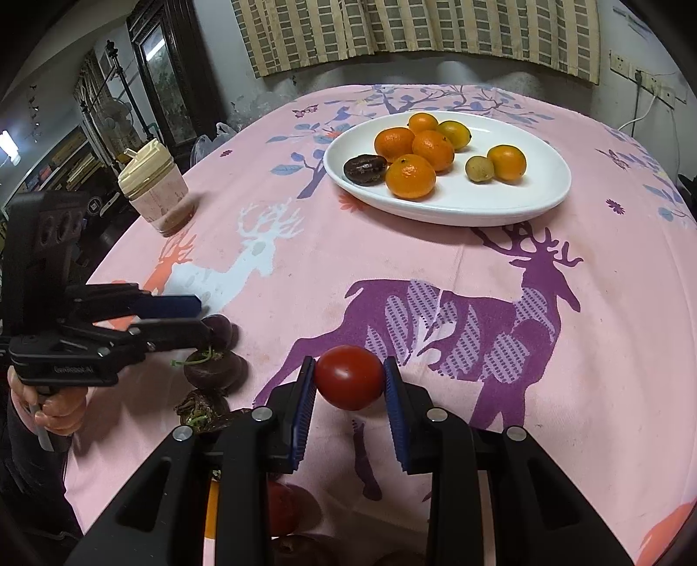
Is the point at column 217, row 384 less than 10 centimetres away from where the picture was taken? no
Which is at less depth: the point at column 241, row 180 or the point at column 133, row 275? point at column 133, row 275
Can you tell if the point at column 175, row 300 is more than 37 centimetres away from the camera? no
